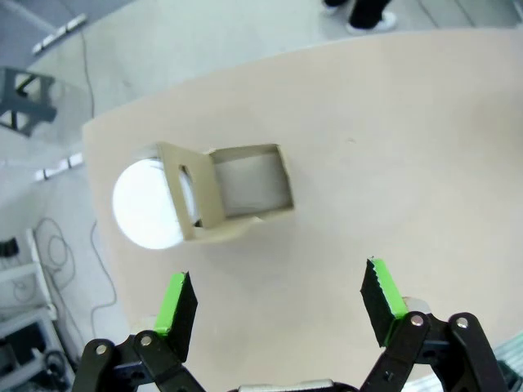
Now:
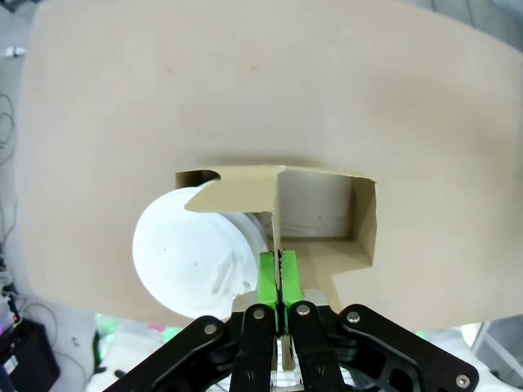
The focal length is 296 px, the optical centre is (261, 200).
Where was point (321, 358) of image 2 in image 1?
on the gripper
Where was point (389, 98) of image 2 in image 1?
[468, 124]
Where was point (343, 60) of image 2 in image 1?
[422, 104]
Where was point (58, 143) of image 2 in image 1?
[167, 266]
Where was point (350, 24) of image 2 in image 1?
[414, 67]
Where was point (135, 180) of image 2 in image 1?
[270, 281]
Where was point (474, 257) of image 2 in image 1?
out of view
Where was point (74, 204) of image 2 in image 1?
[205, 322]
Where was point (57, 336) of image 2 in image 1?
out of view
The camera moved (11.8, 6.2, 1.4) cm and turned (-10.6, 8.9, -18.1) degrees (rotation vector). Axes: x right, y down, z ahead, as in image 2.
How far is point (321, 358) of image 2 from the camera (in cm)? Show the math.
In image 1: it moves with the camera, so can't triangulate
Depth: about 8.0 cm
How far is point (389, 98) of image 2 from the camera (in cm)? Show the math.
In image 1: (468, 124)
Lens distortion: too large to triangulate
Depth: about 41.7 cm
